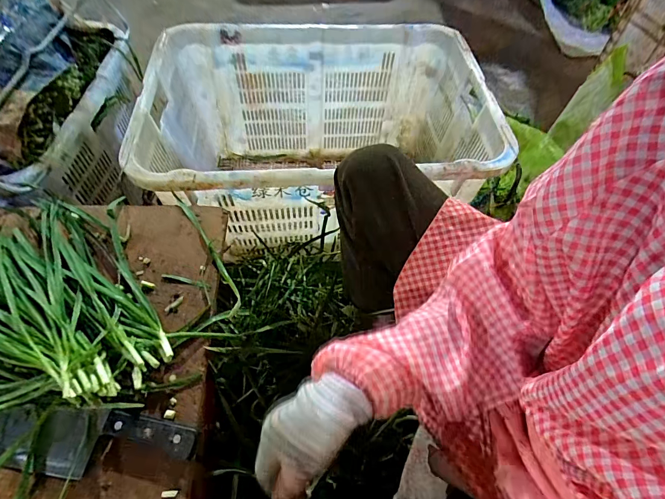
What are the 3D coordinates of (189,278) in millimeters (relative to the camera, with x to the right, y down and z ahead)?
(-192, 39, 478)

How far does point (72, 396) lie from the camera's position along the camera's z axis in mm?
354

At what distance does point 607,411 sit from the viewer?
0.192m

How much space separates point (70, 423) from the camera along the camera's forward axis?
0.373 m

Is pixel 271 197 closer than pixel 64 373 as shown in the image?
No

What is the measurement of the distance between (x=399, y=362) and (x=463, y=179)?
392 mm

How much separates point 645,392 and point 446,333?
0.636 feet

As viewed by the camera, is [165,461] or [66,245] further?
[66,245]

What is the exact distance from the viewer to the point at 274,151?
1047 mm

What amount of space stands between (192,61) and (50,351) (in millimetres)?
688

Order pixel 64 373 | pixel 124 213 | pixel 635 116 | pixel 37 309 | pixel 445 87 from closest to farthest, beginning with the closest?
pixel 635 116 → pixel 64 373 → pixel 37 309 → pixel 124 213 → pixel 445 87

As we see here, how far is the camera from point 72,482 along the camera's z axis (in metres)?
0.356

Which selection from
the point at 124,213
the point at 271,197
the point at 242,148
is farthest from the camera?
the point at 242,148

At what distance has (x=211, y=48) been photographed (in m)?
0.798

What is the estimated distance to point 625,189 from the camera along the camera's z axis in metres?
0.211

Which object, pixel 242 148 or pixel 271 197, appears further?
pixel 242 148

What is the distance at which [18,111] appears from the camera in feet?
1.822

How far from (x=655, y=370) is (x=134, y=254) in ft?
1.765

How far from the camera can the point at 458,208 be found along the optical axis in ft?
1.506

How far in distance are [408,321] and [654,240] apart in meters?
0.210

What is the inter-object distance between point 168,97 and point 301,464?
0.741 metres

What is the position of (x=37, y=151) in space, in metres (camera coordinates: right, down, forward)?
(-0.482, -0.159, 0.579)

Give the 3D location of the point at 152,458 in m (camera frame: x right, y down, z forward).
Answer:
(-0.183, 0.214, 0.363)
